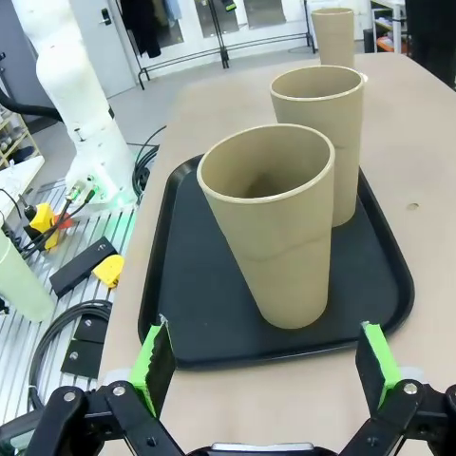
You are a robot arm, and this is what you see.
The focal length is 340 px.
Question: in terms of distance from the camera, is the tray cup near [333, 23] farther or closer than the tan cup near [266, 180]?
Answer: Farther.

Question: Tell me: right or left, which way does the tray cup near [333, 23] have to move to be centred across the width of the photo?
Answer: Left.

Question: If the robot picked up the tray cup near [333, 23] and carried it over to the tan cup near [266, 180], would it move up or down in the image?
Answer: Down.

